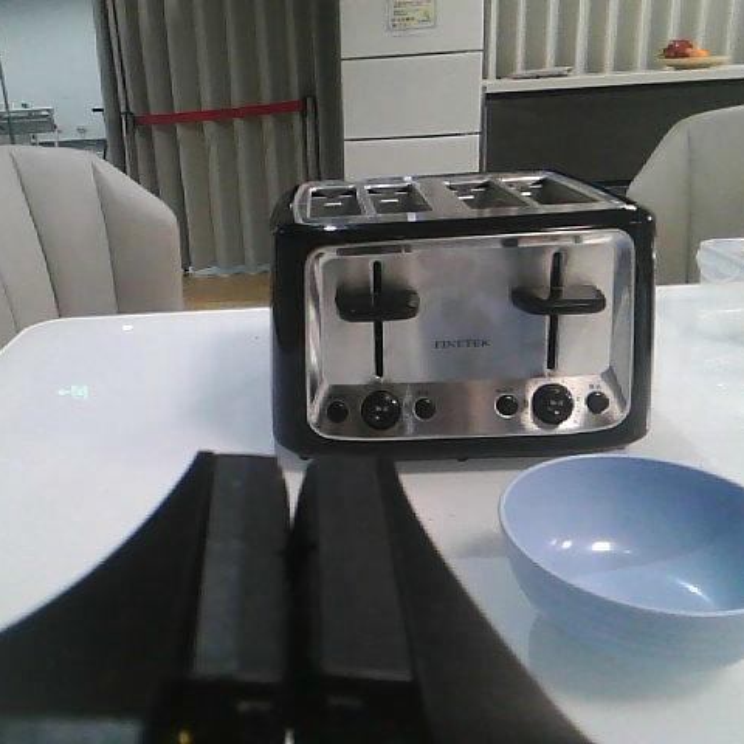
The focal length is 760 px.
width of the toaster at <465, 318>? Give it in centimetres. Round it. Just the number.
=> 25
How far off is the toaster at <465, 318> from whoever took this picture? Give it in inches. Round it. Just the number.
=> 20
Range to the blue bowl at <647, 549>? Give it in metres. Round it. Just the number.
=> 0.41
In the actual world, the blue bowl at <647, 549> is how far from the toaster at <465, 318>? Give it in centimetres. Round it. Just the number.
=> 17
